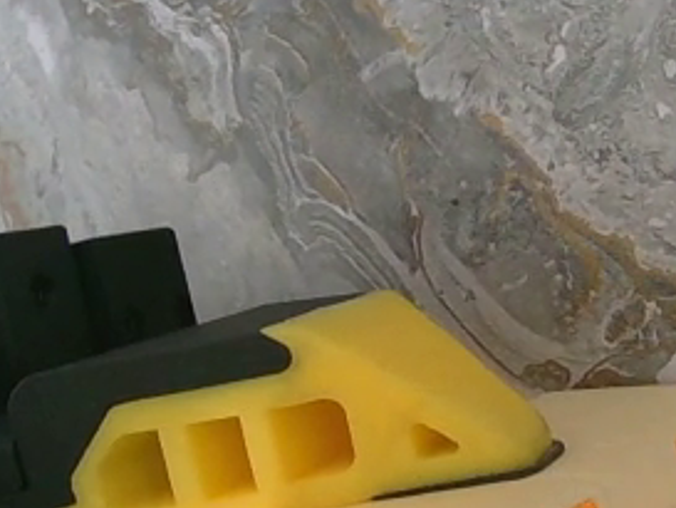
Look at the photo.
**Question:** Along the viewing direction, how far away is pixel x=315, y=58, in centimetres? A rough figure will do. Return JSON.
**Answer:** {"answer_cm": 21}

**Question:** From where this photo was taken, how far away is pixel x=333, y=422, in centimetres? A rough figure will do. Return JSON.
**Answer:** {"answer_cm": 13}

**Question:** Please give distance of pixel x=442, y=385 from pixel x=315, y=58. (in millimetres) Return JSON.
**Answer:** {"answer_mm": 102}

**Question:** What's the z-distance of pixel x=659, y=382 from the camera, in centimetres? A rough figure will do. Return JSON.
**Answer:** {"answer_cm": 17}

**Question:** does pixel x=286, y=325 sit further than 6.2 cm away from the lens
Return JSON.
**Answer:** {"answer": true}

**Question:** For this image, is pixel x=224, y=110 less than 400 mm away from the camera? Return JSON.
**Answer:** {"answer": true}

